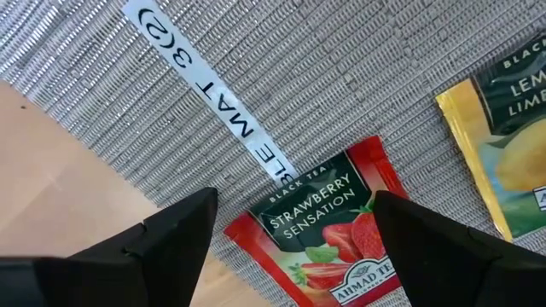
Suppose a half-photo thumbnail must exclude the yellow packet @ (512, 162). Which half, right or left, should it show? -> left
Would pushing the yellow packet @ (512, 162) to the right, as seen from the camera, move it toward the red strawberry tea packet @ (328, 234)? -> no
